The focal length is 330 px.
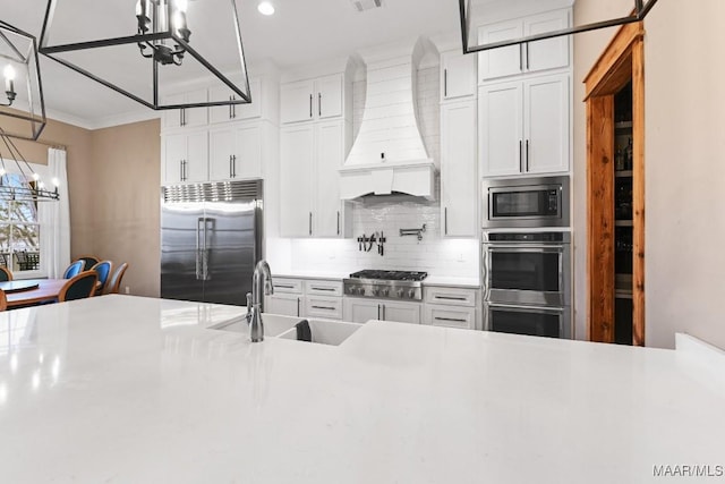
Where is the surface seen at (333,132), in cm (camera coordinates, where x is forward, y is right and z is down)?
(364, -32, -120)

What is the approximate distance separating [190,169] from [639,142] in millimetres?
4196

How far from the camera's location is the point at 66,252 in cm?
501

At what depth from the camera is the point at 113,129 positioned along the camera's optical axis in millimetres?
5266

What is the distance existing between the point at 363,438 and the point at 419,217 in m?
3.10

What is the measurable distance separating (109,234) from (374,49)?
4.94 metres

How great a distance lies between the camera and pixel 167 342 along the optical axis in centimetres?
126

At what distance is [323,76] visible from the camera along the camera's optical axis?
3.68 meters

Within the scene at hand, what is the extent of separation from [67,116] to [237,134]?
3373 mm

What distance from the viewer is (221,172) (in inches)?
152

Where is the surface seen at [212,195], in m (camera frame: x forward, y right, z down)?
(3.88, -1.75, -0.54)

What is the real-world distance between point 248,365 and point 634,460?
3.12 ft

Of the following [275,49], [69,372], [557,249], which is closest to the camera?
[69,372]

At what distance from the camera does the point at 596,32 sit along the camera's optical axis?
2146 mm

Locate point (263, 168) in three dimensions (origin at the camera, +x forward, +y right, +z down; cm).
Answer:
(365, -109, -81)

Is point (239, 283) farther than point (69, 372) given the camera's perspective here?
Yes

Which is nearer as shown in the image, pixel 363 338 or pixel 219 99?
pixel 363 338

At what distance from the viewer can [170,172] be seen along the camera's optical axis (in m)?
4.12

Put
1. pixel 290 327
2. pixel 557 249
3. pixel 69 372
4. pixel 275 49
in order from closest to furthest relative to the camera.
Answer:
pixel 69 372
pixel 290 327
pixel 557 249
pixel 275 49

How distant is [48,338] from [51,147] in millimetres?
5149

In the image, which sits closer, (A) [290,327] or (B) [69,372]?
(B) [69,372]

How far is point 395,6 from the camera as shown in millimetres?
2812

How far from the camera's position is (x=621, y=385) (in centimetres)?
89
